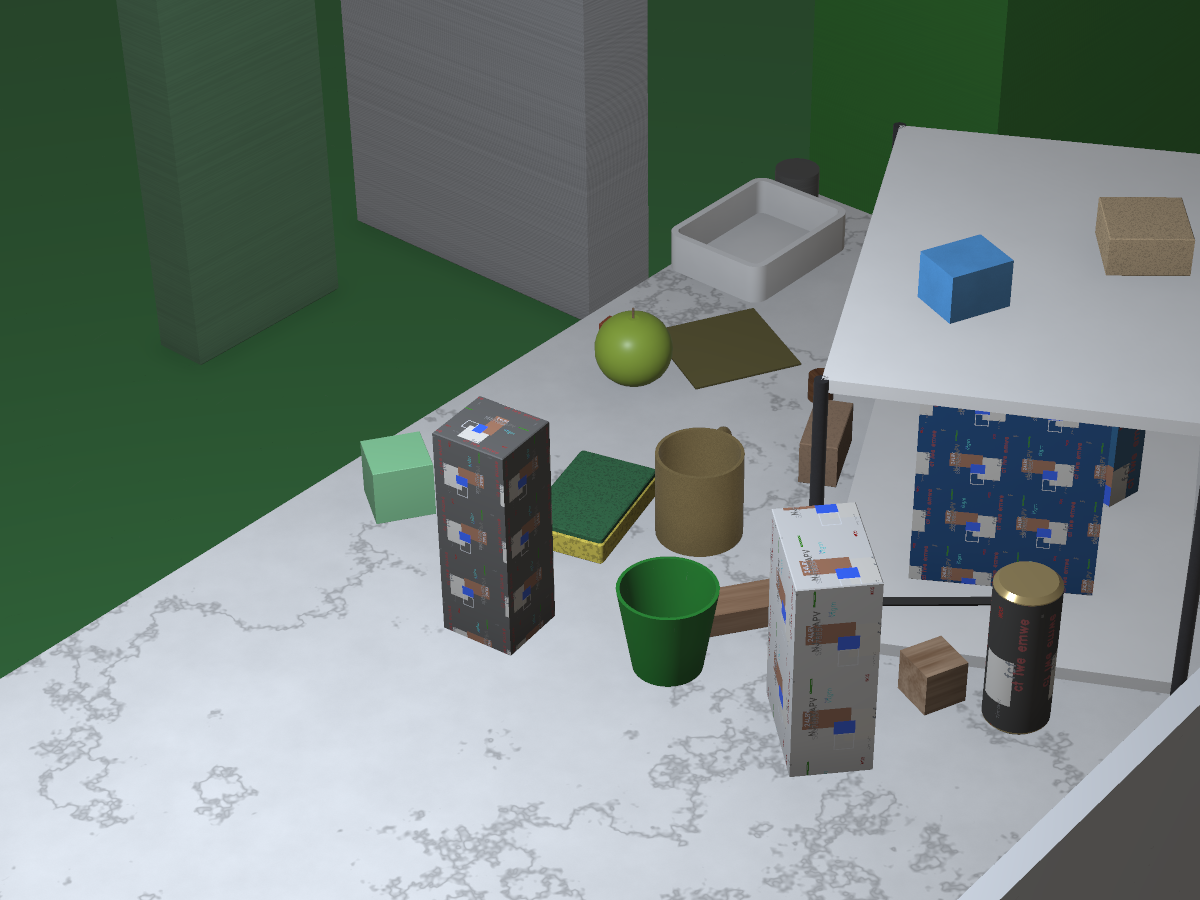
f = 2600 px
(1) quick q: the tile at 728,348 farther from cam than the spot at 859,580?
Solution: Yes
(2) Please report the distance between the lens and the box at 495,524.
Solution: 2.03 metres
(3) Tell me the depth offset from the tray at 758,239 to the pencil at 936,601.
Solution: -0.52 metres
